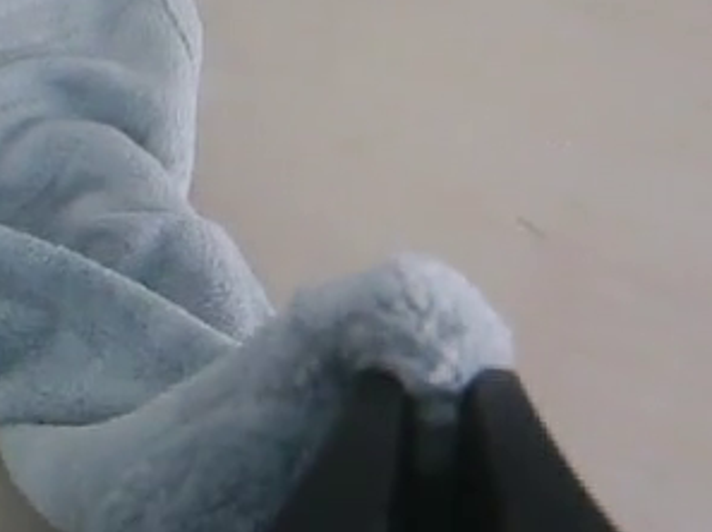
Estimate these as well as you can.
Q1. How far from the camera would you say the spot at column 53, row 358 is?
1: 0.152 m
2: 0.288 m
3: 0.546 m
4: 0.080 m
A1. 3

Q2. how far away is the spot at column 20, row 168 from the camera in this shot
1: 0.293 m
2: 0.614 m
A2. 2

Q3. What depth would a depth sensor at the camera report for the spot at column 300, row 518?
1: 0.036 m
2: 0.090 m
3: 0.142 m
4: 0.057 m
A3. 2

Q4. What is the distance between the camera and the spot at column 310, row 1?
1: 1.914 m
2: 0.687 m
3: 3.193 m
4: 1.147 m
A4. 2

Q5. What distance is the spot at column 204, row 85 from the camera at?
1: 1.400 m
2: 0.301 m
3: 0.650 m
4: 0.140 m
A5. 3

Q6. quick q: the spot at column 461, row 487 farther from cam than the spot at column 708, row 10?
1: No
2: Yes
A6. 1

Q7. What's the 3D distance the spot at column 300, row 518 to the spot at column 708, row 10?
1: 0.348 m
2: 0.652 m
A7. 2

